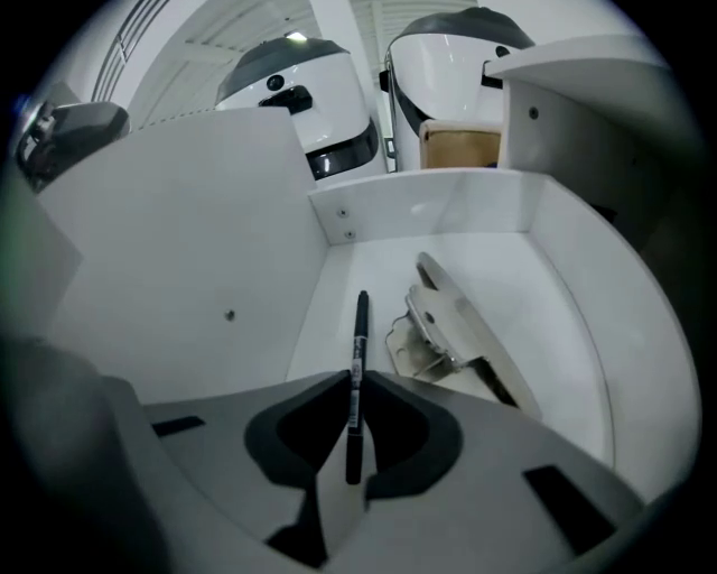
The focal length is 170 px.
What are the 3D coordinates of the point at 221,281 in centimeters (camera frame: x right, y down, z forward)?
(-8.4, -0.4, 8.5)

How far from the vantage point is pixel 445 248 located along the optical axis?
0.600 ft

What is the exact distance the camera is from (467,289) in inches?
5.77

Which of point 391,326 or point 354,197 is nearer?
point 391,326

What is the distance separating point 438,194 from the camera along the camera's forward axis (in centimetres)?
16.0

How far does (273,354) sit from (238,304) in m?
0.053

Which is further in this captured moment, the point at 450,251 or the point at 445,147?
the point at 445,147

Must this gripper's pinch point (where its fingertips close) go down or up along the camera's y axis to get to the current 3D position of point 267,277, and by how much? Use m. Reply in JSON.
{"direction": "up", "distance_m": 0.061}

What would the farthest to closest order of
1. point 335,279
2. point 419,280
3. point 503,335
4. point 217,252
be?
point 335,279
point 419,280
point 503,335
point 217,252

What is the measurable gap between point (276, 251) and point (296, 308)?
0.191 ft

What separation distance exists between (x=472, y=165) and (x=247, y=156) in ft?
1.057

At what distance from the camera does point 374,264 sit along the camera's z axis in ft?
0.636

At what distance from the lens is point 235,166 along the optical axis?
0.284 ft

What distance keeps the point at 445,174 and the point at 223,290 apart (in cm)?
21.5

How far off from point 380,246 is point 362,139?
505 mm

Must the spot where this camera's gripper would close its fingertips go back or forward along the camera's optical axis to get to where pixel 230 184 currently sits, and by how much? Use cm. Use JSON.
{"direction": "back", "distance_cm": 2.1}

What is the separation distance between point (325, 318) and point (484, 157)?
13.65 inches

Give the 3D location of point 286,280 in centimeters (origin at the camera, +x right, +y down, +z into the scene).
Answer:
(-6.8, -0.6, 14.7)

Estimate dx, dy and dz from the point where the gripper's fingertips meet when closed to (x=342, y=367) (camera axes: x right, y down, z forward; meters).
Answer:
(-0.009, 0.015, 0.029)

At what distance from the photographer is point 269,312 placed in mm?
124

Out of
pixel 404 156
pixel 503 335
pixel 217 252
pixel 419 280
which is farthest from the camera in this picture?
pixel 404 156

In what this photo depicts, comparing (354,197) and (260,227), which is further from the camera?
(354,197)

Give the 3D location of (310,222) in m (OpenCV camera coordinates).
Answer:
(-0.058, -0.076, 0.186)

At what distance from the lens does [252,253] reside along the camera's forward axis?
110 millimetres

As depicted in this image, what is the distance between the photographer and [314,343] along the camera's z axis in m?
0.154

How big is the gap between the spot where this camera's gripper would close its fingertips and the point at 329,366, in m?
0.041

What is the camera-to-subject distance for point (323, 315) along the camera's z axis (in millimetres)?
171
